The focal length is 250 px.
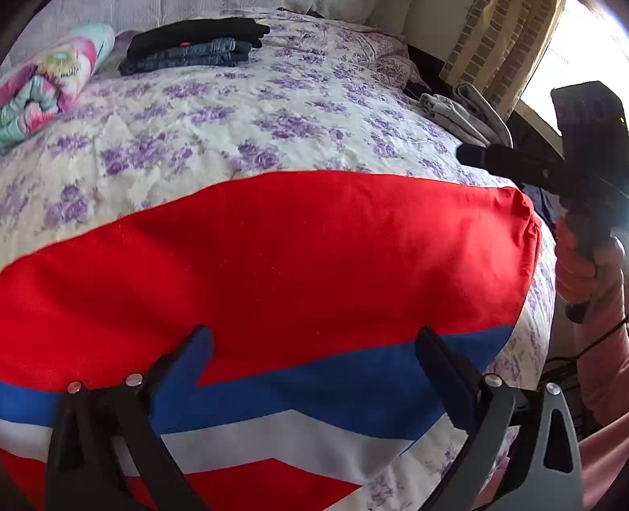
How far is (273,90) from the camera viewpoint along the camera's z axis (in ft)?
0.968

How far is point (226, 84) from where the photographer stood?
27.9 centimetres

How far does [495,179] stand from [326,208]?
41.8cm

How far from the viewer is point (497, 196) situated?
0.271 m

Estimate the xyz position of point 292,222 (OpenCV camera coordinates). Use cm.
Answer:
(-1.3, -2.0, 14.9)

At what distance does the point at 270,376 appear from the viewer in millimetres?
103

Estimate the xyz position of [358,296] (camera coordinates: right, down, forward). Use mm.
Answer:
(25, 23, 138)

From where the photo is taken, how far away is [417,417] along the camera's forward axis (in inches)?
3.99

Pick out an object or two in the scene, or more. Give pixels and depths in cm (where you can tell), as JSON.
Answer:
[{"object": "rolled floral blanket", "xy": [46, 84]}, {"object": "floral bedspread", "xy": [235, 116], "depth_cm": 22.9}]

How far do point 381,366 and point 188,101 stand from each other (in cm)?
33.0

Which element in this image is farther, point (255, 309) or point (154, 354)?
point (255, 309)

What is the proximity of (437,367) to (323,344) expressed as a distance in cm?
5.7

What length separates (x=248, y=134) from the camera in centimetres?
21.4

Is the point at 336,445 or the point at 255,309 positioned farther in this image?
the point at 255,309

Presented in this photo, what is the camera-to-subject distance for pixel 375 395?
10.7cm

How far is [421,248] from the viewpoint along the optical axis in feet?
0.570

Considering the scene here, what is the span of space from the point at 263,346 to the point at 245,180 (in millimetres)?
97

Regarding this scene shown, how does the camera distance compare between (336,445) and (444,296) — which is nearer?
(336,445)
